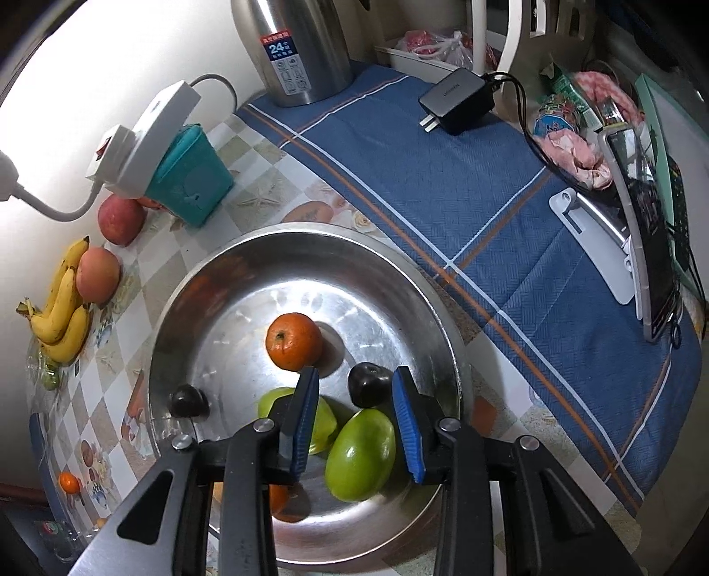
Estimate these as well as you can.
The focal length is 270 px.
[request] Along the viewing direction, how far away is the surface at (457, 210) in cm? Just the number.
[reply] 19.2
[request] How far off is the surface at (294, 175) from whoever took this picture in cm? Just the number.
[reply] 23.5
[request] Quick one: depth of the surface at (262, 376) in cm? Just the number.
[reply] 18.3
[request] Given the surface at (500, 125) and the surface at (181, 383), return the one closer to the camera.
[reply] surface at (181, 383)
